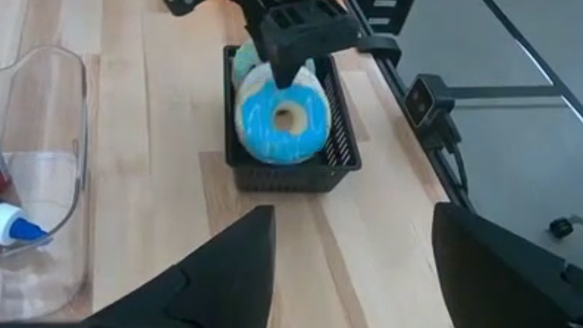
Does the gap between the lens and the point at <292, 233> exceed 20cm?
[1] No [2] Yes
[2] Yes
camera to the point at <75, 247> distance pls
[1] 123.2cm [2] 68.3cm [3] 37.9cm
[3] 37.9cm
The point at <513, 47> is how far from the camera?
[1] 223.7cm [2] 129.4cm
[1] 223.7cm
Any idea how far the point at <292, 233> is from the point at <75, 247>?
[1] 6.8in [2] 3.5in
[1] 6.8in
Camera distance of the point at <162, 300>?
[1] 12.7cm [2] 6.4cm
[2] 6.4cm
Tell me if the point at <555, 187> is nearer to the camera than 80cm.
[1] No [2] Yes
[1] No
